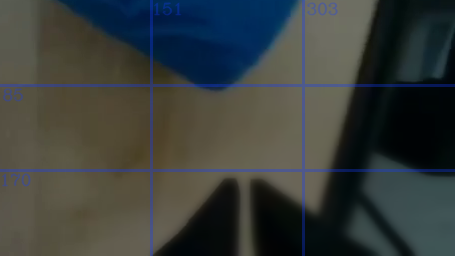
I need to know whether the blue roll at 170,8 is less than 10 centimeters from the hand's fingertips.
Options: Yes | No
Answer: Yes
